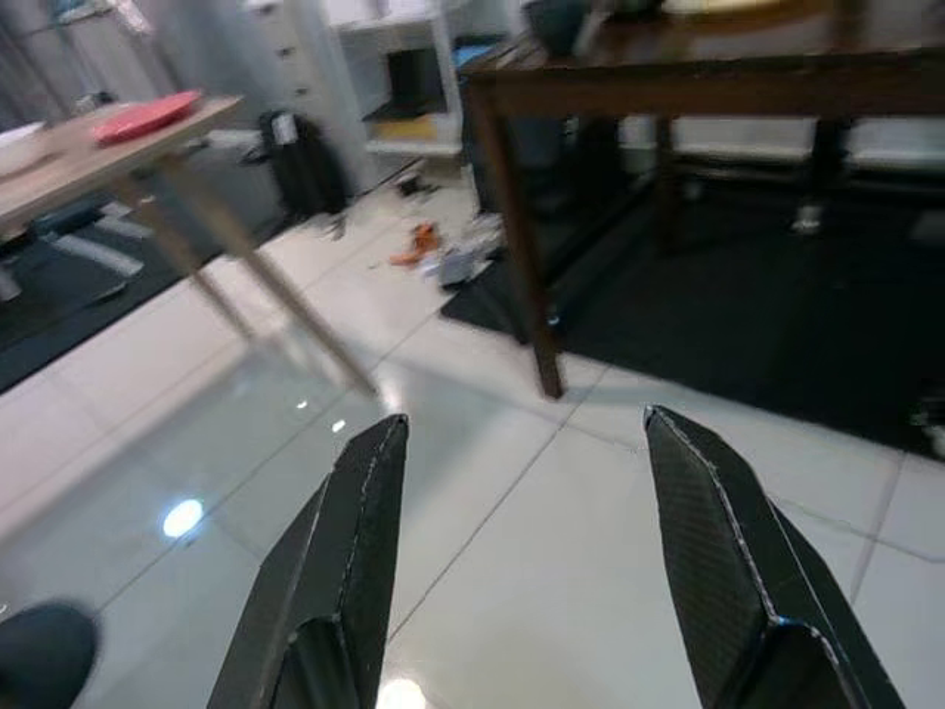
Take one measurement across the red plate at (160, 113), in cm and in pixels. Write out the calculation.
Real span ≈ 18.8 cm
Opposite edges: (93, 134), (199, 102)
Span in the image = √((199 - 93)² + (134 - 102)²) = 111 px
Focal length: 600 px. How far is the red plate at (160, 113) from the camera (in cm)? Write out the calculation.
Distance from the camera = focal length × real span / span in the image = 600 × 18.8 / 111 = 101.6 cm
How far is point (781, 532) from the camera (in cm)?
7.2
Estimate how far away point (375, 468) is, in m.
0.089
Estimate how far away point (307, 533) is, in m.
0.078
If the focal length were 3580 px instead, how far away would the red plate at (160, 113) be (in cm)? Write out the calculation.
Distance from the camera = focal length × real span / span in the image = 3580 × 18.8 / 111 = 606.3 cm
